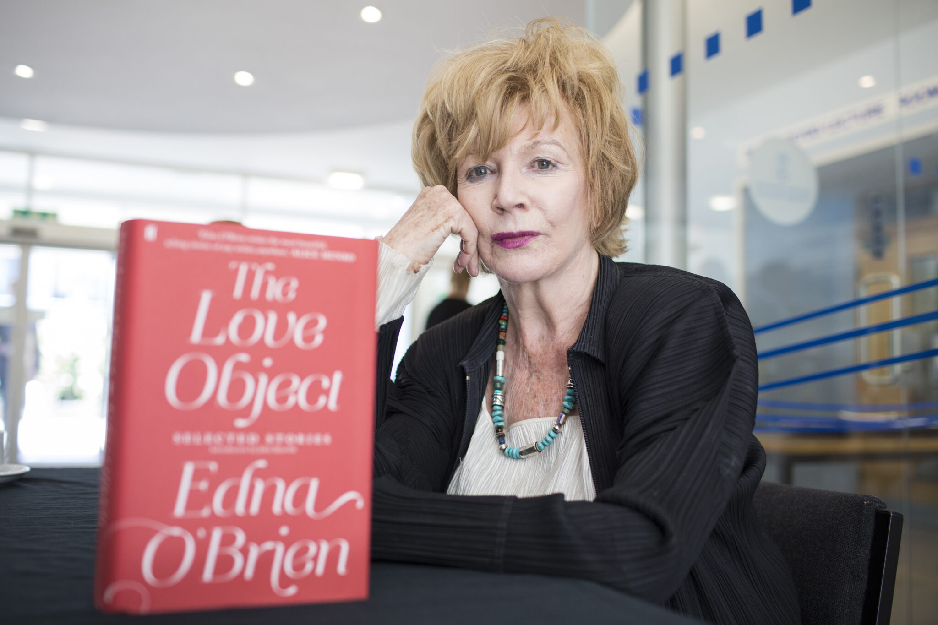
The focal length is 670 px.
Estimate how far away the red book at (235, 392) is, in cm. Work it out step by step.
Opposite edges: (235, 227), (235, 607)
Physical size ~ 26.6 cm
Size in the image = 607 - 227 = 380 px
Distance from the camera = focal length * physical size / size in the image = 670 * 26.6 / 380 = 46.9 cm
